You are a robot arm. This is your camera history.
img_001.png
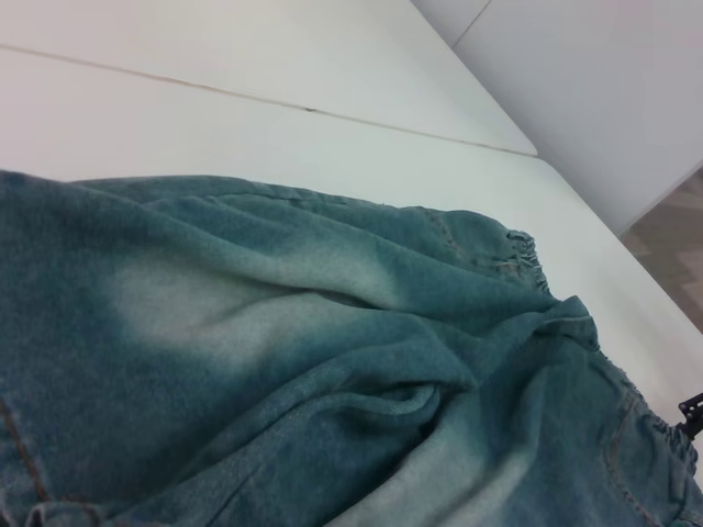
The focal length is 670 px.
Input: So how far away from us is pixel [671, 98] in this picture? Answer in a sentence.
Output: It's about 84 centimeters away.
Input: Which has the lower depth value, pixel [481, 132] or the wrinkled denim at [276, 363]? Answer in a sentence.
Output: The wrinkled denim at [276, 363] is nearer.
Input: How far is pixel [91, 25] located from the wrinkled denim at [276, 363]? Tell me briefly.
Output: ~28 centimeters
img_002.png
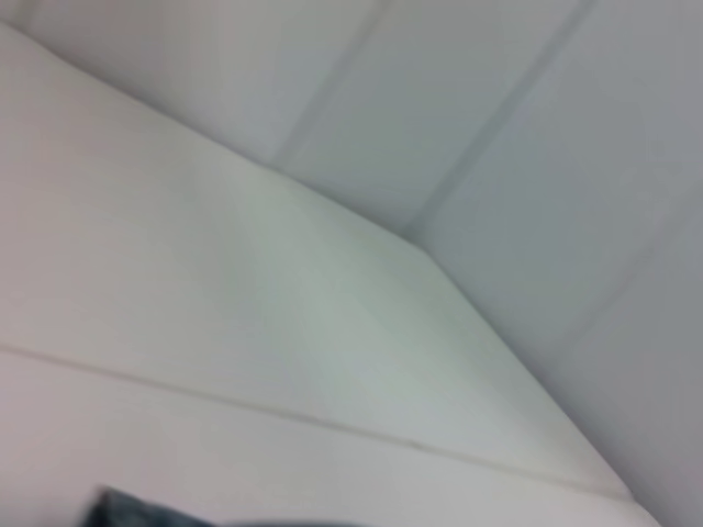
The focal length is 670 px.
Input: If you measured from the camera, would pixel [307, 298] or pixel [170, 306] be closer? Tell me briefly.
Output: Pixel [170, 306], by the look of it.
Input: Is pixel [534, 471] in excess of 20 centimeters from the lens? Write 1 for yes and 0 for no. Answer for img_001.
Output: 1
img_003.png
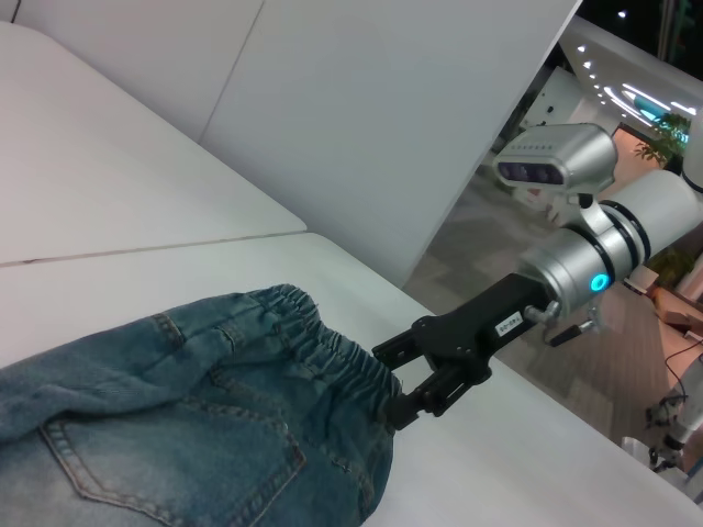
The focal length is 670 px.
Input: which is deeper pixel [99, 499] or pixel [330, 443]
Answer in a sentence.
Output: Pixel [330, 443] is further away.
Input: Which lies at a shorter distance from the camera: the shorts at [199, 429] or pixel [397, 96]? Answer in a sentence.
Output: That's the shorts at [199, 429].
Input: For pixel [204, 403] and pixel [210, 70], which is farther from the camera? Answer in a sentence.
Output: Pixel [210, 70] is deeper.
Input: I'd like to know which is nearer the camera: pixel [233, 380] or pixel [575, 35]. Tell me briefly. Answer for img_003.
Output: Pixel [233, 380], I think.
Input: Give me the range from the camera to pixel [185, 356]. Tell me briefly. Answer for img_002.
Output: Estimated at 49 centimeters.
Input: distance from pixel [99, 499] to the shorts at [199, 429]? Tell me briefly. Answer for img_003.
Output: Straight line: 8 centimeters.
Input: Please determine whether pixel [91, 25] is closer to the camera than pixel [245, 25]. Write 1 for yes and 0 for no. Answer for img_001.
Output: 1
